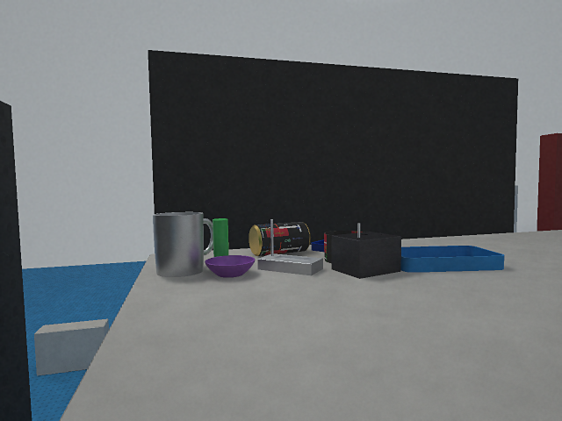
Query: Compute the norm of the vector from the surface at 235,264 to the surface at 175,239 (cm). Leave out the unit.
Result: 11.5
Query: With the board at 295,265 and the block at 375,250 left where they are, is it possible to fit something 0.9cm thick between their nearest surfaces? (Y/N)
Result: Y
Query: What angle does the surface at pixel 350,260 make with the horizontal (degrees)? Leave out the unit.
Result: 90
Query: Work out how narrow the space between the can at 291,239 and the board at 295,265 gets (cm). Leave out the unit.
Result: 5.4
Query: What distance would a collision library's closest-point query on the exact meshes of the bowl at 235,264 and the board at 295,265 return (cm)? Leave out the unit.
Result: 1.3
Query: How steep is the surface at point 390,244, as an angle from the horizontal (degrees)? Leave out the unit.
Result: 90
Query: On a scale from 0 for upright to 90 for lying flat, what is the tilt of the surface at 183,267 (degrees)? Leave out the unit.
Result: 3
